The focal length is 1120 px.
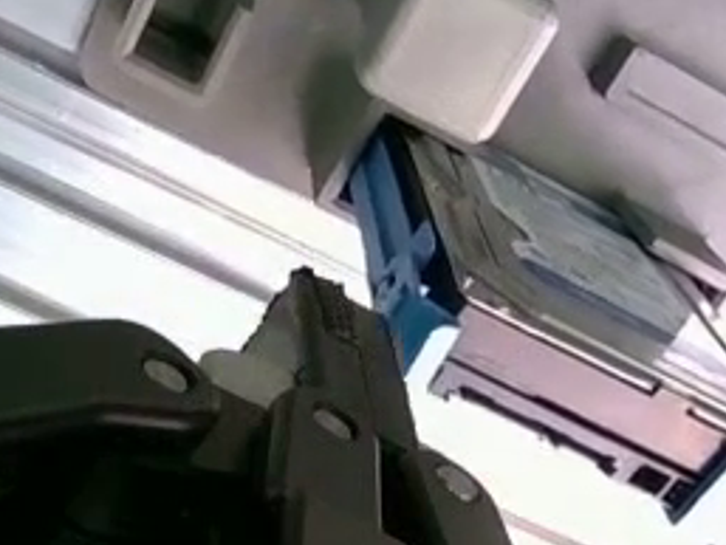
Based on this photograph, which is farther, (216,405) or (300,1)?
(300,1)

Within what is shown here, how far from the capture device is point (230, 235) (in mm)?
374

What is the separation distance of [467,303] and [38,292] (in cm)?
20.4

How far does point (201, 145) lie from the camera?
1.176 ft

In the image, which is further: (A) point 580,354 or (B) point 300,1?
(B) point 300,1

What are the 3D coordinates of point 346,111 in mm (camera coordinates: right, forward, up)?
(-6, 338, 46)

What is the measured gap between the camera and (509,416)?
231 millimetres

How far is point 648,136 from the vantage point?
0.363 m

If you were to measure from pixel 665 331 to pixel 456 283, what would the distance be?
69 mm

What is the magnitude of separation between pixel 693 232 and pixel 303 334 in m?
0.262

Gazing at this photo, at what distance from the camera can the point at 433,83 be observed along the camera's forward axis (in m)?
0.214

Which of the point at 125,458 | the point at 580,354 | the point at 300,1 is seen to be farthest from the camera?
the point at 300,1

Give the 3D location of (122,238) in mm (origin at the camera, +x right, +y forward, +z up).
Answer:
(-80, 371, 11)

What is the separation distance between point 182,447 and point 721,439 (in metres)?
0.157

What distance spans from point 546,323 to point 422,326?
0.029 meters

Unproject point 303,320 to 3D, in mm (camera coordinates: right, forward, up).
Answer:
(-8, 147, -6)

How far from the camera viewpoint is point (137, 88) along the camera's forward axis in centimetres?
34.7

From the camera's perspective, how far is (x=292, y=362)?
138 millimetres

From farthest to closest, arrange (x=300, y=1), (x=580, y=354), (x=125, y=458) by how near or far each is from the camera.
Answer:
(x=300, y=1), (x=580, y=354), (x=125, y=458)

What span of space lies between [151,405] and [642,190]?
0.285m

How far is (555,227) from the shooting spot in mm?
304

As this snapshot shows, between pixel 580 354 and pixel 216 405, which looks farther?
pixel 580 354

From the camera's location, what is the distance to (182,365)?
0.119 m
